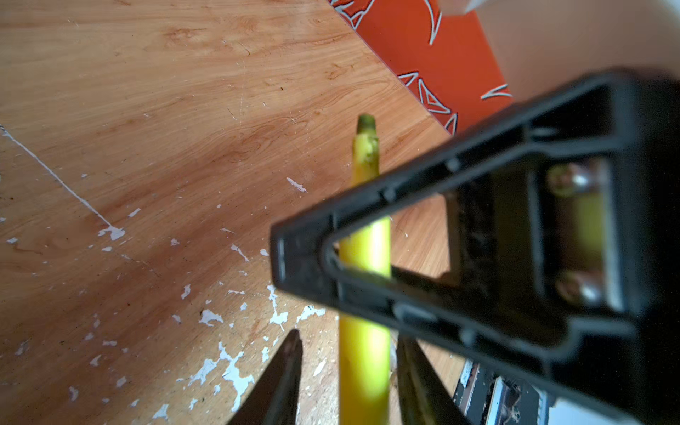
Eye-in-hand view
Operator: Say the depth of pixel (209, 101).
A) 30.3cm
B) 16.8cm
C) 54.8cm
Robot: A) 30.3cm
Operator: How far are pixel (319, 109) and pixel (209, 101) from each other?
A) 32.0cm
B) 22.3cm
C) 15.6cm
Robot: C) 15.6cm
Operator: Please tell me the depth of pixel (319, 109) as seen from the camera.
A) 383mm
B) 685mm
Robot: A) 383mm
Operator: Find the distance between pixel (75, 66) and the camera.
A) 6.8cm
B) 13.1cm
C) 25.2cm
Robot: C) 25.2cm
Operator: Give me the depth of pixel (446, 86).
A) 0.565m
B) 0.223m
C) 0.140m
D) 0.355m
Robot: A) 0.565m
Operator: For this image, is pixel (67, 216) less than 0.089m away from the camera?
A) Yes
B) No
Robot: B) No
